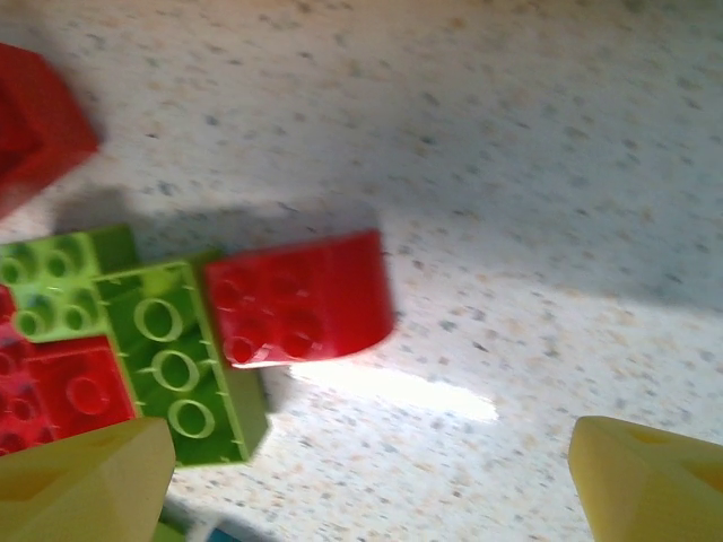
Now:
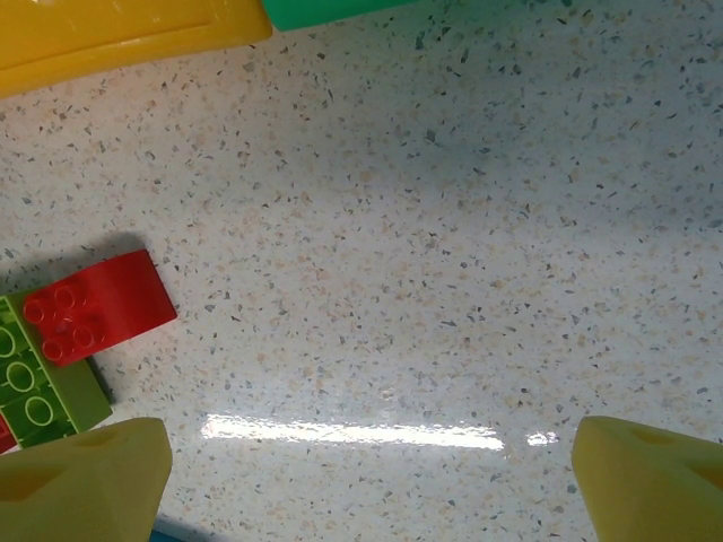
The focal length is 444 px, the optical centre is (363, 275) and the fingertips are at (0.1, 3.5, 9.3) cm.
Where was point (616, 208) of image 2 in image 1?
out of view
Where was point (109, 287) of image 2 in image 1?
[331, 279]
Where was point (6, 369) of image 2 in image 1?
[153, 356]
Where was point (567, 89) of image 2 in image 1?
out of view
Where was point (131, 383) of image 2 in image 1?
[299, 393]
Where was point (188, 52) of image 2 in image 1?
out of view
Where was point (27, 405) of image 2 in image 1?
[176, 409]
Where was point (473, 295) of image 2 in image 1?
out of view
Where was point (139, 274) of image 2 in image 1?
[365, 265]
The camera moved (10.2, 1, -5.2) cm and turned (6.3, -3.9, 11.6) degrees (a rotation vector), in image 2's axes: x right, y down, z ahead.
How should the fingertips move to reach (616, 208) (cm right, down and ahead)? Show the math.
Match in image 1: out of view, so can't triangulate
Depth by eye ≈ 15.0 cm
Right of the camera = (x - centre x) × depth / focal length = (616 - 363) × 15.0 / 444 = 8.5 cm
Down from the camera = (y - centre y) × depth / focal length = (208 - 275) × 15.0 / 444 = -2.3 cm
From the fingertips = (right, down, depth) - fingertips = (8.5, -2.3, 15.0) - (0.1, 3.5, 9.3) = (8.4, -5.8, 5.7) cm
Between the fingers? no
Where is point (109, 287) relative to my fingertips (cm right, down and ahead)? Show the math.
Match in image 1: (331, 279)
Lens distortion: small
Without the rotation = (331, 279) rotated by (-6.3, 3.9, -11.6) degrees = (367, 331)
Disparity in x = 367 - 109 = 258 px
Pixels from centre = 367 - 363 = 4 px
Depth = (focal length × move right - pixels from centre × move ahead) / disparity = (444 × 10.2 - 4 × (-5.2)) / 258 = (4528.8 - (-20.8)) / 258 = 4549.6 / 258 = 17.6 cm
Right of the camera = (x - centre x) × depth / focal length = (109 - 363) × 17.6 / 444 = -10.1 cm
Down from the camera = (y - centre y) × depth / focal length = (287 - 275) × 17.6 / 444 = 0.5 cm
From the fingertips = (right, down, depth) - fingertips = (-10.1, 0.5, 17.6) - (0.1, 3.5, 9.3) = (-10.2, -3.0, 8.3) cm
Between the fingers? no
